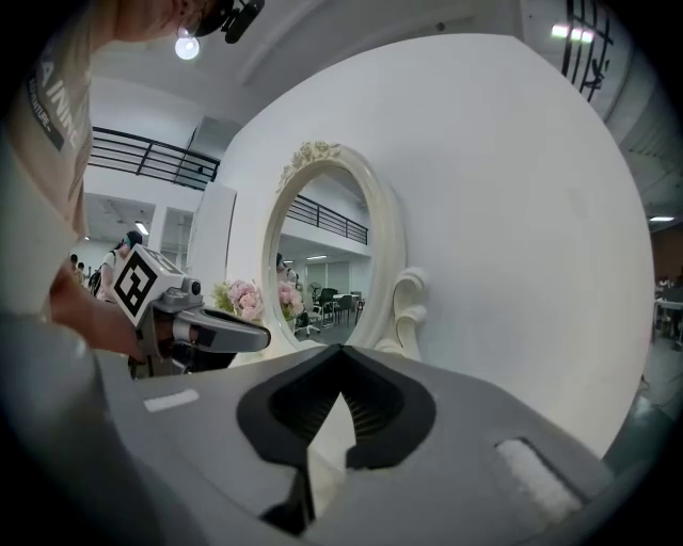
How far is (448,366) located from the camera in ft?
0.76

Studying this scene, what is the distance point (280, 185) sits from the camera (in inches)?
20.59

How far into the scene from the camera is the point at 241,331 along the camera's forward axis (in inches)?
5.82

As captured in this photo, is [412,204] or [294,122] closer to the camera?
[412,204]

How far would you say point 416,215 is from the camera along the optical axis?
28.2 centimetres

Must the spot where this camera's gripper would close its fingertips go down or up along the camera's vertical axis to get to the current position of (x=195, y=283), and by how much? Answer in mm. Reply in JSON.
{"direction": "up", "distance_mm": 35}

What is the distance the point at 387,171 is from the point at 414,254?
0.20 metres

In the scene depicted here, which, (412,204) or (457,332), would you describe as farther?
(412,204)

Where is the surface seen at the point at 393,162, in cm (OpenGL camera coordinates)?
(11.4, 23.7, -31.2)

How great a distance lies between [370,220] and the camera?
1.005ft

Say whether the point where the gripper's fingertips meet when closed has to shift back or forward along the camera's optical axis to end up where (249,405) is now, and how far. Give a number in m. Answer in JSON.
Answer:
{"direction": "back", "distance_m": 0.067}

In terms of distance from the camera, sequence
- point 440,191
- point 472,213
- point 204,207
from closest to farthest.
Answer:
1. point 472,213
2. point 440,191
3. point 204,207

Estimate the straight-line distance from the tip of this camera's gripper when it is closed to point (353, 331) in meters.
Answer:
0.21

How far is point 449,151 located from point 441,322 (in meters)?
0.33

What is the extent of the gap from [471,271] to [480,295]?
0.141 ft

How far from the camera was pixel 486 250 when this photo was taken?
0.21 meters

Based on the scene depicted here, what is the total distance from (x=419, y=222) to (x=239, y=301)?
552mm

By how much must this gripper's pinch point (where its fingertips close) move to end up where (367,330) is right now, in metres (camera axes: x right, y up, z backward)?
(0.054, -0.059, -0.177)

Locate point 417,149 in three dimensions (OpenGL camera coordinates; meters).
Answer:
(0.162, 0.255, -0.279)

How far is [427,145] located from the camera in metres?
0.27

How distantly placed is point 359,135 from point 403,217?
11.23 inches

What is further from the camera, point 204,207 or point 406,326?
point 204,207

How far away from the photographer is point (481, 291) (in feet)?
0.69

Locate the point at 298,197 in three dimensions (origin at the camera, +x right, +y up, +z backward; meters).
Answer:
(-0.161, 0.265, -0.558)

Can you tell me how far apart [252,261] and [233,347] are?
710 mm

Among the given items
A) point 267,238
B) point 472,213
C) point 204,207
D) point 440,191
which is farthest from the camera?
point 204,207

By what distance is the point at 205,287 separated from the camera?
97.6 cm
